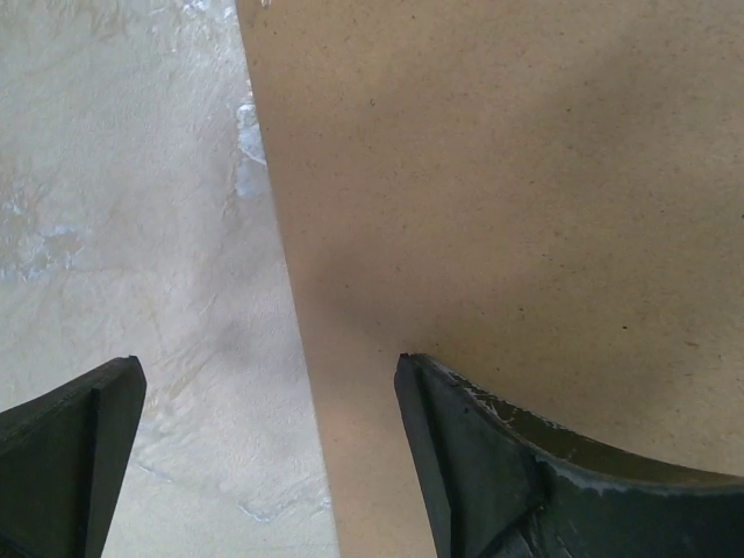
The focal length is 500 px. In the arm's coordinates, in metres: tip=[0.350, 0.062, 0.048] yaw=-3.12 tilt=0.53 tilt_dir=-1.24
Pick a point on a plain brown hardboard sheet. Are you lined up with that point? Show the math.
Plain brown hardboard sheet: pixel (527, 150)
Going straight down, the gripper lands at: (296, 318)
Gap right in the picture ≈ 0.070 m
Gap up in the picture ≈ 0.061 m
Picture right, in the arm's axes = (cos(yaw), sin(yaw)) = (cos(-3.12), sin(-3.12)) = (-1.000, -0.022)
Picture up, in the arm's axes = (-sin(yaw), cos(yaw)) = (0.022, -1.000)
Move = gap right · picture right + gap up · picture up = 0.070 · (-1.000, -0.022) + 0.061 · (0.022, -1.000) = (-0.069, -0.063) m
Target = tip + move = (0.350, 0.062) + (-0.069, -0.063) = (0.281, -0.001) m
Distance to move = √((-0.069)² + (-0.063)²) = 0.093 m
Lined up (within 0.02 m)? 0.093 ≥ 0.02, so no
